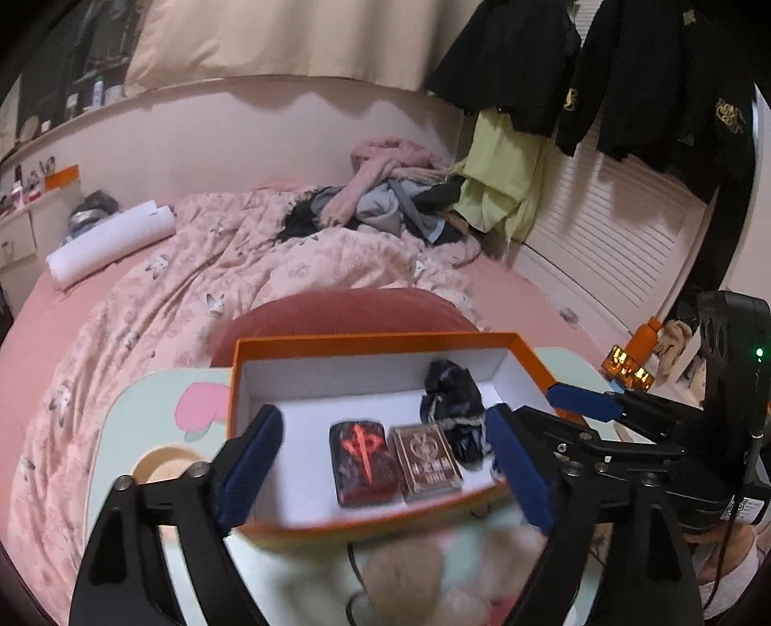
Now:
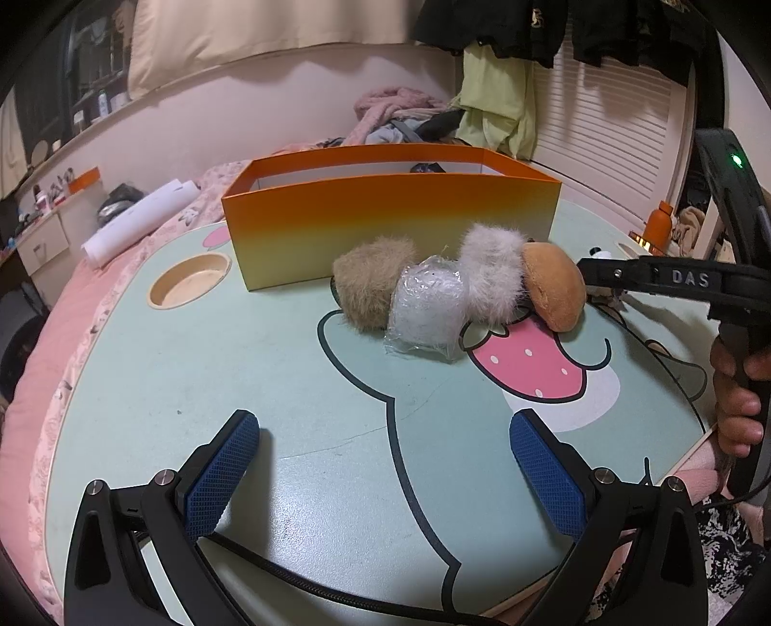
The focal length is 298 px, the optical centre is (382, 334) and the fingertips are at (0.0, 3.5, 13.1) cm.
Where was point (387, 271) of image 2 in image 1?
[419, 594]
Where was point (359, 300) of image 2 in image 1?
[395, 613]
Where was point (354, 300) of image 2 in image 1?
[390, 612]
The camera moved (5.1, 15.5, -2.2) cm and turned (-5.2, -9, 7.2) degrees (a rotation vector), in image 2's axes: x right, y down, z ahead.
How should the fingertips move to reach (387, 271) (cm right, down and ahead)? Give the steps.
In image 1: (419, 594)
Lens distortion: too large to triangulate
Depth by eye: about 14.6 cm
Right of the camera = (x - centre x) * depth / focal length = (387 - 382) * 14.6 / 298 = 0.2 cm
Down from the camera = (y - centre y) * depth / focal length = (271 - 334) * 14.6 / 298 = -3.1 cm
From the fingertips = (right, down, depth) - fingertips = (0.2, -3.1, 14.6) - (0.0, 3.5, 13.1) = (0.2, -6.6, 1.5) cm
Between the fingers? no
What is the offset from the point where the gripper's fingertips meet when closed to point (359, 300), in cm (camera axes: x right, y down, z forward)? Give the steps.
In image 1: (395, 613)
Lens distortion: too large to triangulate
Depth by eye: about 14.6 cm
Right of the camera = (x - centre x) * depth / focal length = (359 - 382) * 14.6 / 298 = -1.1 cm
Down from the camera = (y - centre y) * depth / focal length = (300 - 334) * 14.6 / 298 = -1.7 cm
From the fingertips = (right, down, depth) - fingertips = (-1.1, -1.7, 14.6) - (0.0, 3.5, 13.1) = (-1.1, -5.2, 1.5) cm
Between the fingers? no
